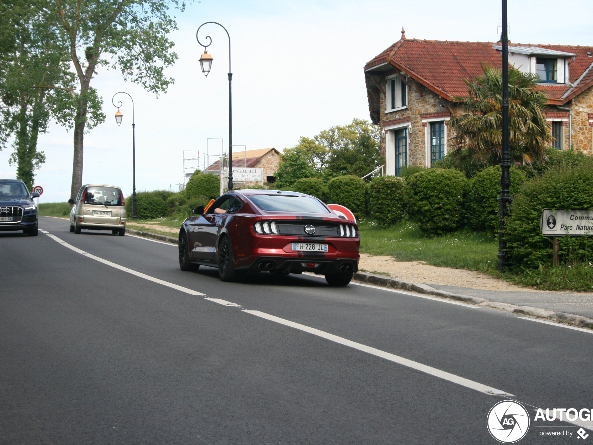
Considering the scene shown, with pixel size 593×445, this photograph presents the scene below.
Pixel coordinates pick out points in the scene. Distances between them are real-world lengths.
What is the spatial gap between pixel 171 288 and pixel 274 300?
194 centimetres

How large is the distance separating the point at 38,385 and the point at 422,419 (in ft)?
8.89

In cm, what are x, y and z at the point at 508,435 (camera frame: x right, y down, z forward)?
(123, 124, 386)

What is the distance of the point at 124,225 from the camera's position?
1027 inches

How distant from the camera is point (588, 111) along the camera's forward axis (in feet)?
104

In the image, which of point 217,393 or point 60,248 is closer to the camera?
point 217,393

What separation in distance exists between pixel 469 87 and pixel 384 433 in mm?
22202

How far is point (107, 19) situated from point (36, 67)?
596 centimetres

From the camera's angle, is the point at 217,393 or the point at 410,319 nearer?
the point at 217,393

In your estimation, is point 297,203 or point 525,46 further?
point 525,46

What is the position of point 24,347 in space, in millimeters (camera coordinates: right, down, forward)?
(-2434, 1115, 6047)

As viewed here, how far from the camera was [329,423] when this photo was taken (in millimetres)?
4004

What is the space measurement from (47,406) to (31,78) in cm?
4490

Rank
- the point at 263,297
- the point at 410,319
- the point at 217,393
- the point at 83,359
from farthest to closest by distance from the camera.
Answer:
the point at 263,297, the point at 410,319, the point at 83,359, the point at 217,393

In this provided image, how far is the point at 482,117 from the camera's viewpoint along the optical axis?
22291mm

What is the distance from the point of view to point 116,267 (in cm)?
1310

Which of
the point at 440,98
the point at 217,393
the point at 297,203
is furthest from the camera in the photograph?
the point at 440,98

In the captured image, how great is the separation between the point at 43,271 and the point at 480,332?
27.8 feet

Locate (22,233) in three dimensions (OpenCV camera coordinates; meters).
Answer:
(-9.89, 0.39, 24.44)

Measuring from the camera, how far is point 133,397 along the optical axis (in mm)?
4517

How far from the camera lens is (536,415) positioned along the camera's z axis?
421 cm

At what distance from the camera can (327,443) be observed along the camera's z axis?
3692mm

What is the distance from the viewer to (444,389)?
186 inches
